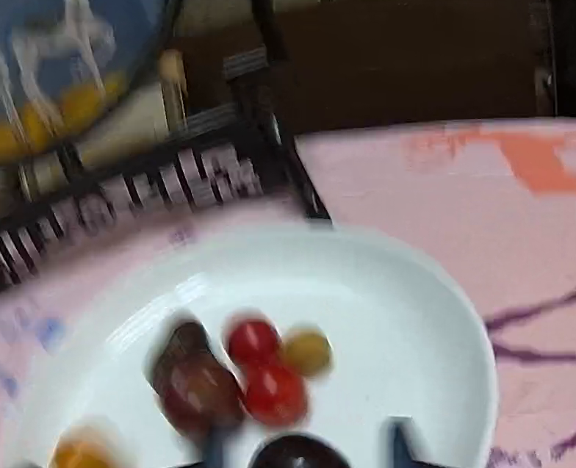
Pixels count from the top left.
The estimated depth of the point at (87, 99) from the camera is 34.7 cm.
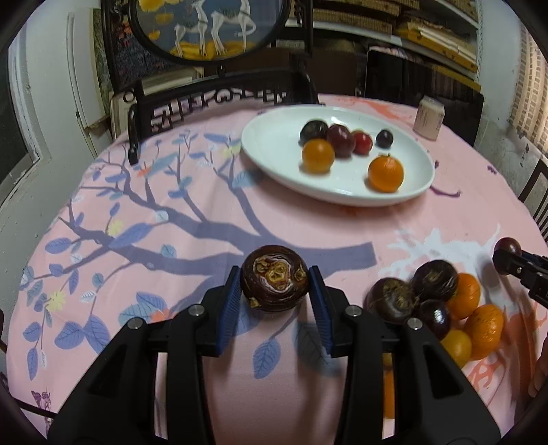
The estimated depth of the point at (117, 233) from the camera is 18.4 cm.
